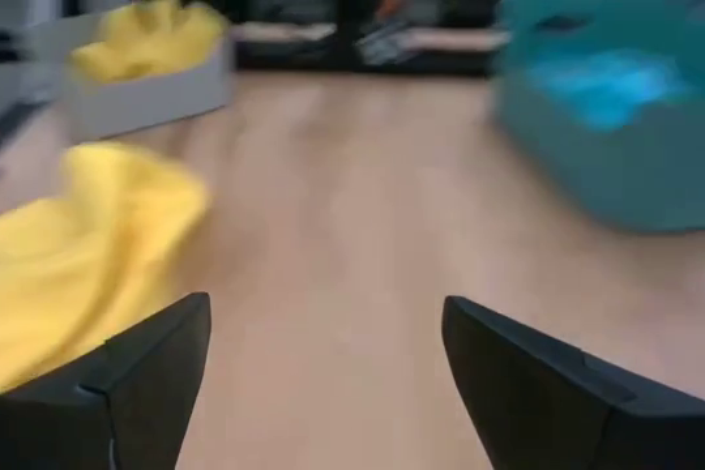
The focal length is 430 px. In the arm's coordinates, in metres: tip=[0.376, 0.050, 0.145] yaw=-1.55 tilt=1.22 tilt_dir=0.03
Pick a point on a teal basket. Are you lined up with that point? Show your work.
Teal basket: pixel (615, 144)
Spot straight below the gripper: below the image
Offset right in the image ≈ 0.232 m
Offset up in the image ≈ 0.216 m
Image right, in the arm's axes = (cos(yaw), sin(yaw)) = (cos(-1.55), sin(-1.55)) = (0.021, -1.000)
Image up, in the arm's axes = (-sin(yaw), cos(yaw)) = (1.000, 0.021)
Move = offset right × image right + offset up × image up = 0.232 × (0.021, -1.000) + 0.216 × (1.000, 0.021) = (0.221, -0.227) m
Goal = tip + move = (0.376, 0.050) + (0.221, -0.227) = (0.597, -0.177) m
Length of the move = √(0.221² + (-0.227)²) = 0.317 m
Lined up (within 0.02 m)? 0.317 ≥ 0.02, so no
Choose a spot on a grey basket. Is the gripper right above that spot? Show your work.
Grey basket: pixel (161, 110)
Spot straight below the gripper: below the image
Offset right in the image ≈ -0.148 m
Offset up in the image ≈ 0.344 m
Image right, in the arm's axes = (cos(yaw), sin(yaw)) = (cos(-1.55), sin(-1.55)) = (0.021, -1.000)
Image up, in the arm's axes = (-sin(yaw), cos(yaw)) = (1.000, 0.021)
Move = offset right × image right + offset up × image up = -0.148 × (0.021, -1.000) + 0.344 × (1.000, 0.021) = (0.341, 0.155) m
Goal = tip + move = (0.376, 0.050) + (0.341, 0.155) = (0.717, 0.205) m
Length of the move = √(0.341² + 0.155²) = 0.375 m
Lined up (within 0.02 m)? 0.375 ≥ 0.02, so no
